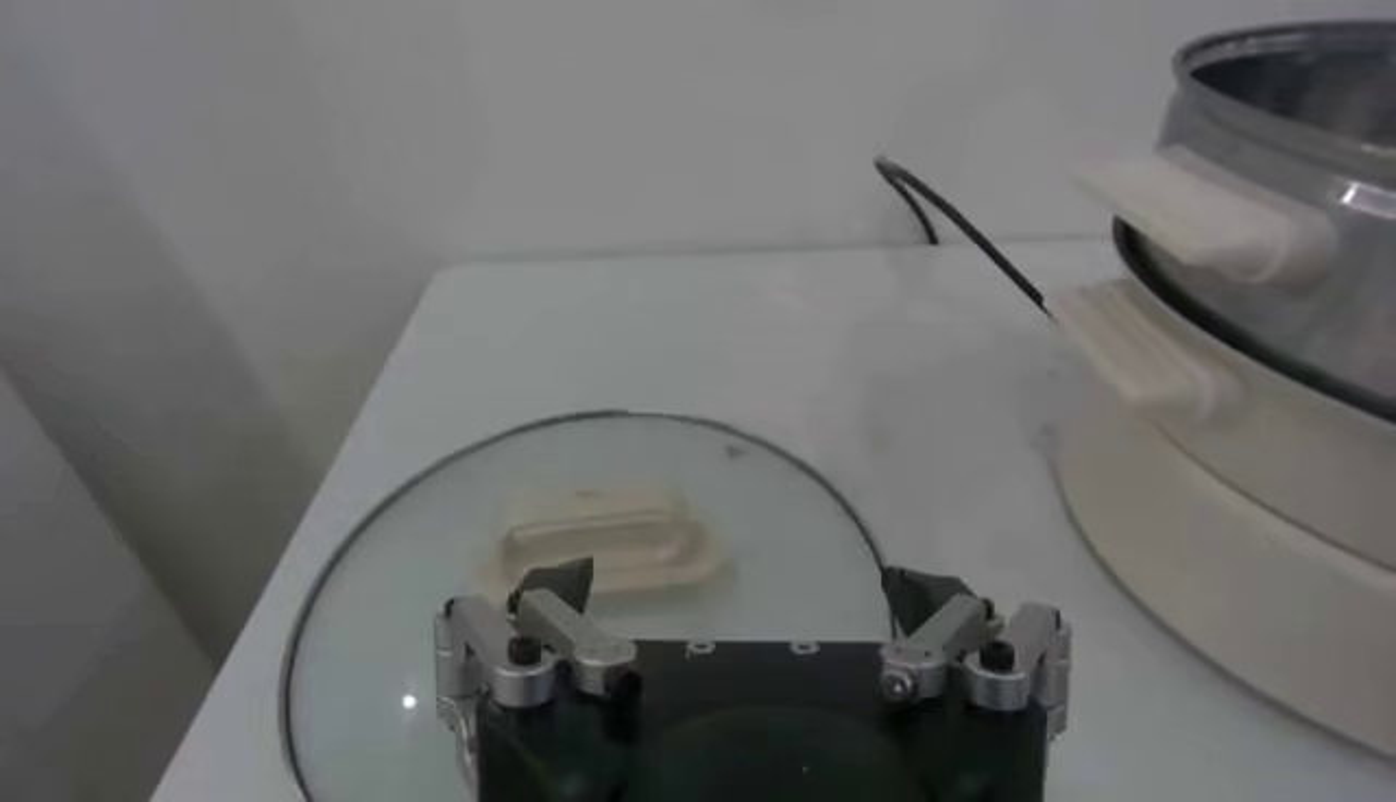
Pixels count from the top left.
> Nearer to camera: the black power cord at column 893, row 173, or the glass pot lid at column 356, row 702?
Going with the glass pot lid.
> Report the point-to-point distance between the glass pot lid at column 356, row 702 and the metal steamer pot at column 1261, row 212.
approx 385 mm
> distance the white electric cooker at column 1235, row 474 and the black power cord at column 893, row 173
321 mm or so.
